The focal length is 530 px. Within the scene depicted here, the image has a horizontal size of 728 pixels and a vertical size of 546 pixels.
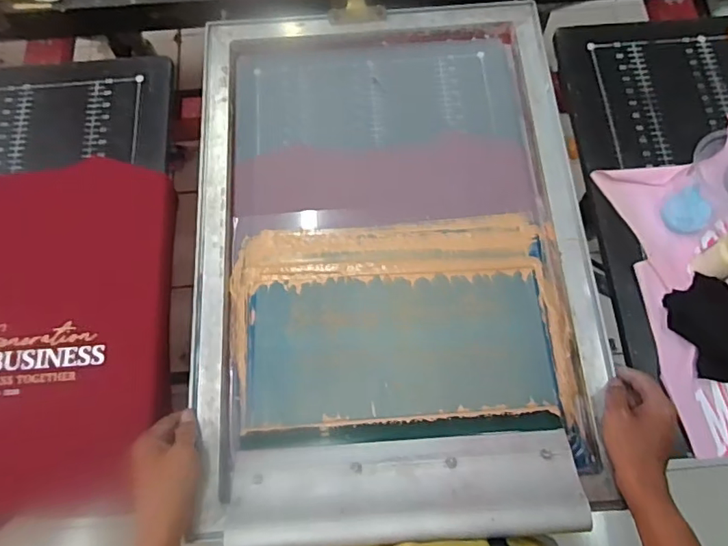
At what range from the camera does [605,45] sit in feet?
2.416

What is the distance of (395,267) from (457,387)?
6.27 inches

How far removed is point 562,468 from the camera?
1.731 feet

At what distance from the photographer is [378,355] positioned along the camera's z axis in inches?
24.33

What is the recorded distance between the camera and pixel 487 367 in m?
0.610

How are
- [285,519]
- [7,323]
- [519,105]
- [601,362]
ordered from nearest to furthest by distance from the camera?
[285,519], [601,362], [7,323], [519,105]

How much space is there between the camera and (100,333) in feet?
2.102

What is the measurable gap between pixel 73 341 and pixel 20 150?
29.1cm

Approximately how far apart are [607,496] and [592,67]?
55.4 centimetres

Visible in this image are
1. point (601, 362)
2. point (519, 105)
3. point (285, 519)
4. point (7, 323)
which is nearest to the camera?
point (285, 519)

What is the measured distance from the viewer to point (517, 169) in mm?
681

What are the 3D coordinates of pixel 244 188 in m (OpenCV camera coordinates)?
(-0.154, -0.110, 0.694)

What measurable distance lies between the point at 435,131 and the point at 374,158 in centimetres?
8.9

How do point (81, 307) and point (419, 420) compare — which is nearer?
point (419, 420)

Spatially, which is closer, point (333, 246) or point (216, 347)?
point (216, 347)

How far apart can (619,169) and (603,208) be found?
6.0cm

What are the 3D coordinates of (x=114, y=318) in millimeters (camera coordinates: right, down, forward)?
(-300, 55, 647)

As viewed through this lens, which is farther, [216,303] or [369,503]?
[216,303]

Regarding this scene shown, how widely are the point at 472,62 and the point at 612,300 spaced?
0.374 meters

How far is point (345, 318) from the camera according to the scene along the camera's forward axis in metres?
0.633

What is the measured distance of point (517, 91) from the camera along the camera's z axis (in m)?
0.721

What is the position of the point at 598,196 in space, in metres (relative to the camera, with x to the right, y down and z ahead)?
(0.296, -0.096, 0.662)

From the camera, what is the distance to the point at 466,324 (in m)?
0.626
